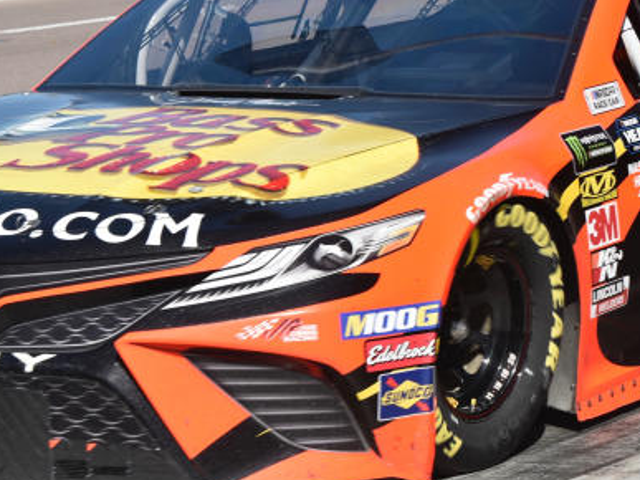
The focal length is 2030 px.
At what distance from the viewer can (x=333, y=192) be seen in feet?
15.2

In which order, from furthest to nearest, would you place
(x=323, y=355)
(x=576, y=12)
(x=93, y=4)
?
(x=93, y=4)
(x=576, y=12)
(x=323, y=355)

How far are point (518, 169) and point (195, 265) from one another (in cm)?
94

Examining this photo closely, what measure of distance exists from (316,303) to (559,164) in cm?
94

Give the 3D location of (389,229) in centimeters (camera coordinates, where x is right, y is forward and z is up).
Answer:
(16, 458, 2)

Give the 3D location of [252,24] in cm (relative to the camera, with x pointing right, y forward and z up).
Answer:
(-20, 594, 63)

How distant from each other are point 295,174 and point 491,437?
85 centimetres

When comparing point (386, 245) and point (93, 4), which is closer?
point (386, 245)

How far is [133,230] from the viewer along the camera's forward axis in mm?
4487

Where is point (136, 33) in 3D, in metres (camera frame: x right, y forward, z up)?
(-0.55, 6.10, 0.62)

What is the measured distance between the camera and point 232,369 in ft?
14.6

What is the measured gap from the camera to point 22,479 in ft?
14.7

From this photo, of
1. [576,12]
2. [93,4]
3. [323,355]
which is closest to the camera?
[323,355]

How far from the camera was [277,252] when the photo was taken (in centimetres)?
447

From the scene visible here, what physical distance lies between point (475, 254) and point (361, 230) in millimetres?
410

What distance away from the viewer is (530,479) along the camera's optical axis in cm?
496

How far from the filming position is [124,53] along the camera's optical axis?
19.9 feet

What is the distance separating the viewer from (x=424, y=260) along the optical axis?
4.61m

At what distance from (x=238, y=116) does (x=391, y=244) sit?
0.82 metres

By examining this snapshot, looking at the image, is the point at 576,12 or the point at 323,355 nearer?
the point at 323,355

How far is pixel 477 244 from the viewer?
477 cm

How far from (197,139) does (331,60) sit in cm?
82
